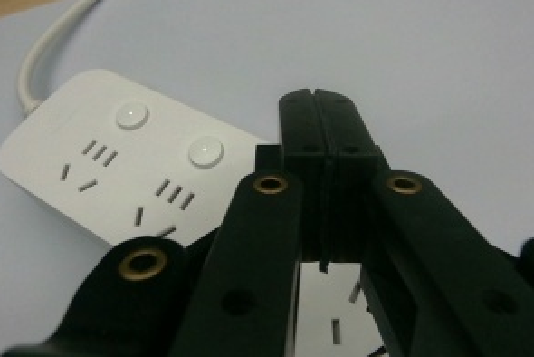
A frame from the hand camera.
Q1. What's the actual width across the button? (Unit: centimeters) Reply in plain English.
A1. I'd put it at 1.5 centimetres.

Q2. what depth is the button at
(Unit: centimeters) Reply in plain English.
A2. Roughly 16.6 centimetres.

